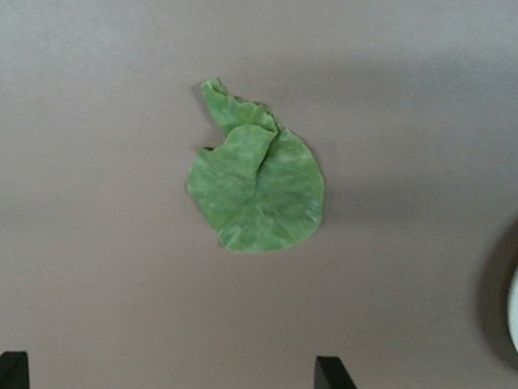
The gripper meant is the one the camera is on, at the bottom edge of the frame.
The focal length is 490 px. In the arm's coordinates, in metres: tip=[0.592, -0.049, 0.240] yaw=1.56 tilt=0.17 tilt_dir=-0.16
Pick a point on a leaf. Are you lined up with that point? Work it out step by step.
Leaf: pixel (255, 185)
Where the gripper would land: (197, 198)
Error right in the image ≈ 0.048 m
Error up in the image ≈ 0.011 m
Image right, in the arm's axes = (cos(yaw), sin(yaw)) = (cos(1.56), sin(1.56)) = (0.011, 1.000)
Image up, in the arm's axes = (-sin(yaw), cos(yaw)) = (-1.000, 0.011)
Move = error right · image right + error up · image up = 0.048 · (0.011, 1.000) + 0.011 · (-1.000, 0.011) = (-0.010, 0.048) m
Target = tip + move = (0.592, -0.049) + (-0.010, 0.048) = (0.582, -0.001) m
Distance to move = √((-0.010)² + 0.048²) = 0.049 m
Lined up (within 0.02 m)? 0.049 ≥ 0.02, so no
